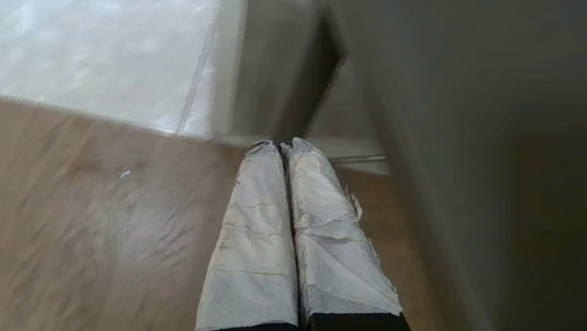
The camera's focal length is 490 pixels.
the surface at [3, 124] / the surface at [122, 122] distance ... 238 millimetres.
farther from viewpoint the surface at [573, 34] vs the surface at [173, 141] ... The surface at [173, 141].
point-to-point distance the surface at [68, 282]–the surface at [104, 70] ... 489 millimetres.
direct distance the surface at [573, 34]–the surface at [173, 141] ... 758 millimetres.
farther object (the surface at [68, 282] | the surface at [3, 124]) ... The surface at [3, 124].
